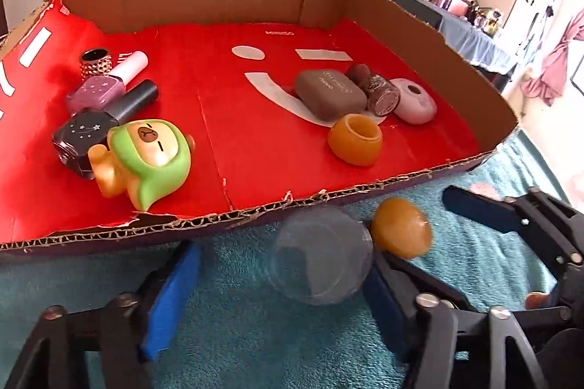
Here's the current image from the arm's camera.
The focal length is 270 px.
(1) With two side-by-side cameras at this spot, which would have the bigger pixel offset between views: the glitter jar or the orange dome-shaped cap at <401, 227>?
Solution: the orange dome-shaped cap
(2) If I drag the green toy straight toward the orange dome-shaped cap at <401, 227>, which way does it move in the image, right or left?
Solution: right
(3) Which side of the orange dome-shaped cap at <401, 227>, right or left in the camera view, faces away from the green toy?
Solution: right
(4) To centre the glitter jar in a zoomed-in view, which direction should the view window pan, left or right?
Solution: right
